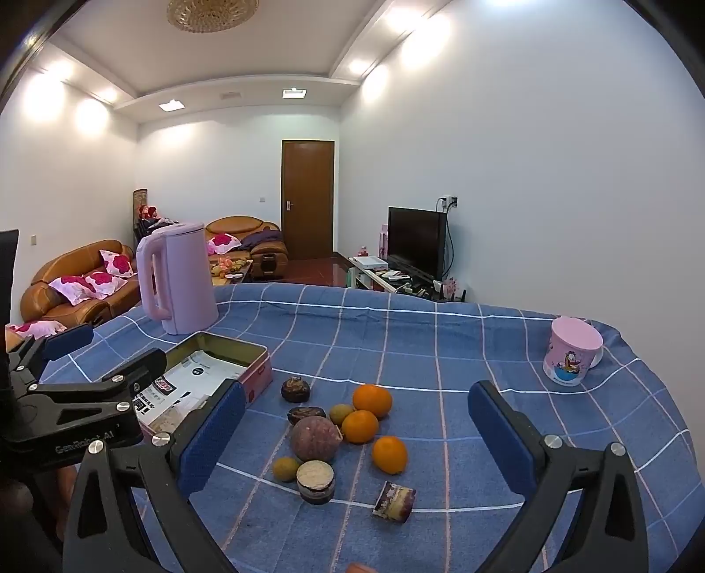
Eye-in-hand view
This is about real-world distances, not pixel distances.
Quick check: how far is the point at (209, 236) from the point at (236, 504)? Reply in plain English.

A straight line from the point at (209, 236) to the point at (236, 504) would be 394.4 cm long.

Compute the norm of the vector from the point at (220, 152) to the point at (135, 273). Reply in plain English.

Between the point at (220, 152) and the point at (135, 273), the distance is 237.3 cm.

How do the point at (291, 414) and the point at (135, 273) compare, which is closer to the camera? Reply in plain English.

For the point at (291, 414) versus the point at (135, 273), closer to the camera is the point at (291, 414).

